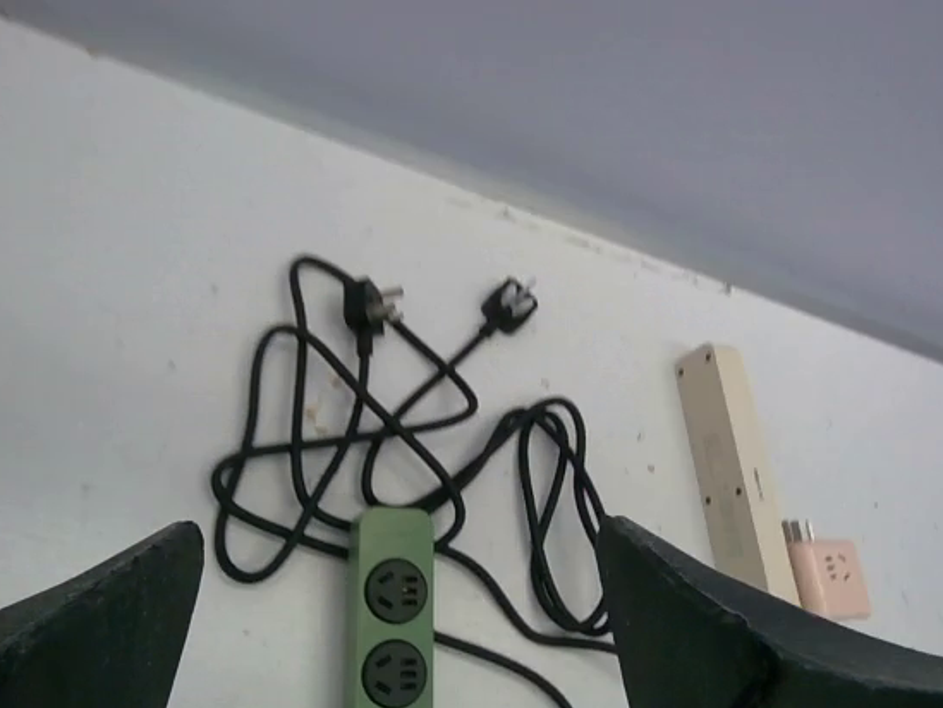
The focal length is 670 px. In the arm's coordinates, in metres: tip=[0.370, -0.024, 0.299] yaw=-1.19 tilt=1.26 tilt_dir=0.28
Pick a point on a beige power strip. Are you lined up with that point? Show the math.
Beige power strip: pixel (739, 490)
Spot straight below the gripper: (263, 636)
Gap right in the image ≈ 0.334 m
Gap up in the image ≈ 0.112 m
Image right, in the arm's axes = (cos(yaw), sin(yaw)) = (cos(-1.19), sin(-1.19)) = (0.372, -0.928)
Image up, in the arm's axes = (-sin(yaw), cos(yaw)) = (0.928, 0.372)
Move = gap right × image right + gap up × image up = 0.334 × (0.372, -0.928) + 0.112 × (0.928, 0.372) = (0.228, -0.268) m
New position = tip + move = (0.370, -0.024) + (0.228, -0.268) = (0.598, -0.292) m
Length of the move = √(0.228² + (-0.268)²) = 0.352 m
Lined up (within 0.02 m)? 0.352 ≥ 0.02, so no
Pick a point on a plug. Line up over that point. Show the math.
Plug: pixel (509, 308)
Spot straight below the gripper: (263, 636)
Gap right in the image ≈ 0.154 m
Gap up in the image ≈ 0.239 m
Image right, in the arm's axes = (cos(yaw), sin(yaw)) = (cos(-1.19), sin(-1.19)) = (0.372, -0.928)
Image up, in the arm's axes = (-sin(yaw), cos(yaw)) = (0.928, 0.372)
Move = gap right × image right + gap up × image up = 0.154 × (0.372, -0.928) + 0.239 × (0.928, 0.372) = (0.279, -0.054) m
New position = tip + move = (0.370, -0.024) + (0.279, -0.054) = (0.649, -0.078) m
Length of the move = √(0.279² + (-0.054)²) = 0.284 m
Lined up before moving (within 0.02 m)? 0.284 ≥ 0.02, so no
